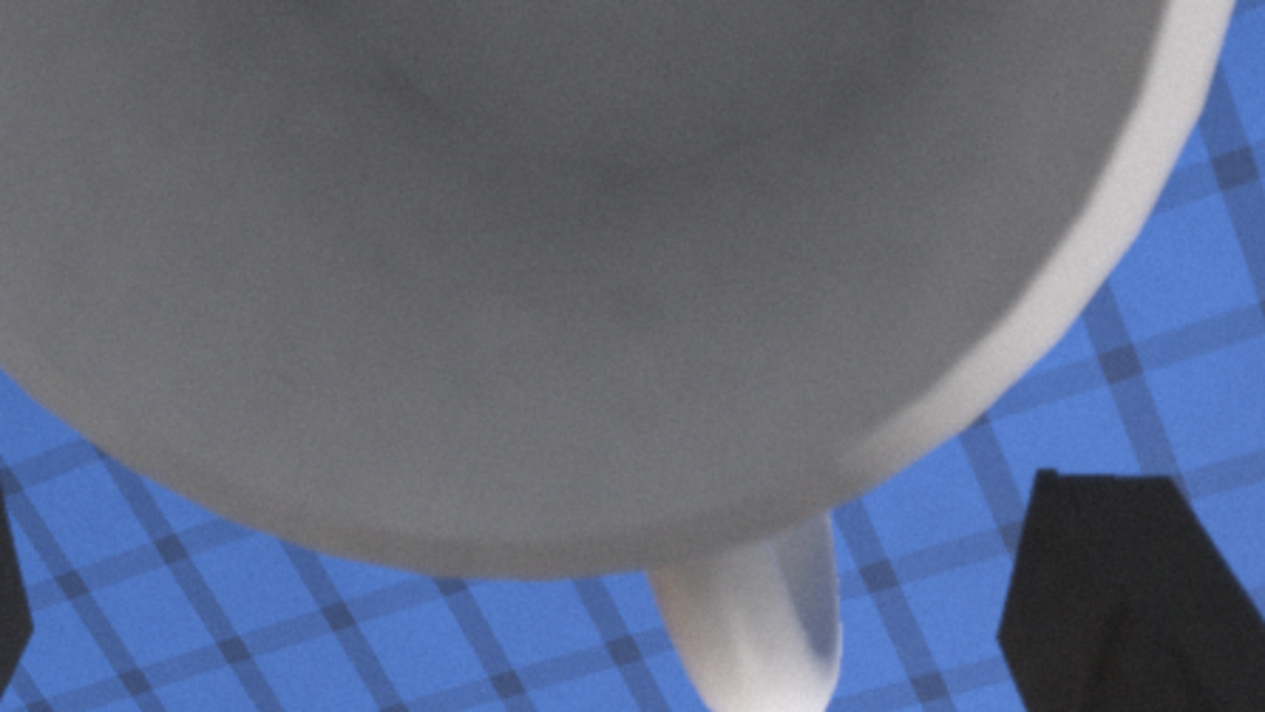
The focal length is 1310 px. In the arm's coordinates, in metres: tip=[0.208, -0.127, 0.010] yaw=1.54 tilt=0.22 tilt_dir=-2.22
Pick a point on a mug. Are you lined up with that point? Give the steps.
Mug: at (506, 21)
Going straight down, the gripper lands at: (610, 293)
Gap right in the picture ≈ -0.014 m
Gap up in the picture ≈ 0.037 m
Picture right, in the arm's axes = (cos(yaw), sin(yaw)) = (cos(1.54), sin(1.54)) = (0.031, 1.000)
Picture up, in the arm's axes = (-sin(yaw), cos(yaw)) = (-1.000, 0.031)
Move = gap right · picture right + gap up · picture up = -0.014 · (0.031, 1.000) + 0.037 · (-1.000, 0.031) = (-0.037, -0.013) m
Target = tip + move = (0.208, -0.127) + (-0.037, -0.013) = (0.171, -0.140) m
Distance to move = √((-0.037)² + (-0.013)²) = 0.039 m
Lined up (within 0.02 m)? 0.039 ≥ 0.02, so no
